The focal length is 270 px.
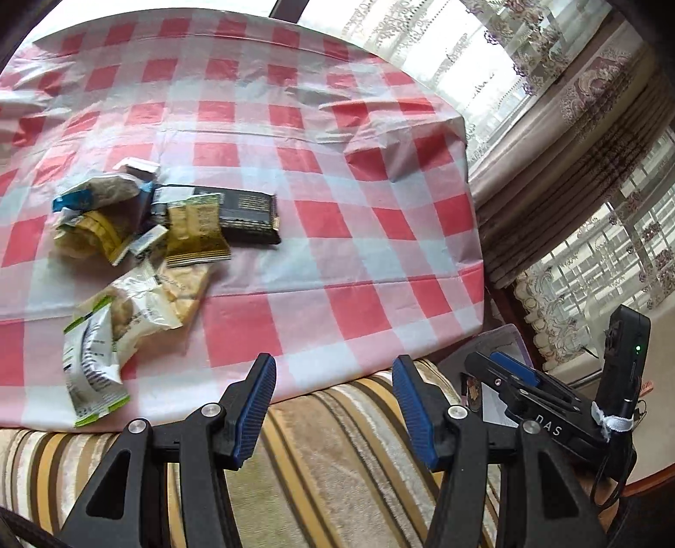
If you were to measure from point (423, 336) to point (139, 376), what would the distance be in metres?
0.262

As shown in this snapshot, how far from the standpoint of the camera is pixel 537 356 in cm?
141.6

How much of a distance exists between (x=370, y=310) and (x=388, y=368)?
2.29 inches

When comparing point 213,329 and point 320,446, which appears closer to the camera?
point 320,446

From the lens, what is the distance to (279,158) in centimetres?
32.1

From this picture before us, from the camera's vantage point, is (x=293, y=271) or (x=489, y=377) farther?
(x=293, y=271)

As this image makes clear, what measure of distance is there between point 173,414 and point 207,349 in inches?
2.11

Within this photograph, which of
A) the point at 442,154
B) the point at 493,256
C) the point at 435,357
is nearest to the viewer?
the point at 435,357

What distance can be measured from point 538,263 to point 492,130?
95.0 centimetres

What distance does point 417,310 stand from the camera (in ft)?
0.937

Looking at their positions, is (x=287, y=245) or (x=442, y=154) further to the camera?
(x=442, y=154)

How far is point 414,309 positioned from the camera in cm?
28.4

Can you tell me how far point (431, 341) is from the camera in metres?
0.268

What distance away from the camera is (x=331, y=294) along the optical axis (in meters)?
0.245

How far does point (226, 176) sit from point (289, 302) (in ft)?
0.534

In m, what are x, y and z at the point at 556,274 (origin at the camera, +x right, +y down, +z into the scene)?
(1.421, -0.024, 1.305)

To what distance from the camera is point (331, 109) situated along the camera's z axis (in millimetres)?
398

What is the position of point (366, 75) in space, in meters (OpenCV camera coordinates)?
(0.059, -0.401, 0.425)

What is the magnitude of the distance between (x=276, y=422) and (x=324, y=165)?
1.069 ft

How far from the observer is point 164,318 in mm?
146

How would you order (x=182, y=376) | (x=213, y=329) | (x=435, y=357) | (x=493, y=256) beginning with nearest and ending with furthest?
(x=182, y=376) < (x=213, y=329) < (x=435, y=357) < (x=493, y=256)

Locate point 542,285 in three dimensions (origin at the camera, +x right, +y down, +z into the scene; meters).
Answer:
(1.366, 0.048, 1.395)

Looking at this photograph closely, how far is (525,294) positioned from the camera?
4.949 ft
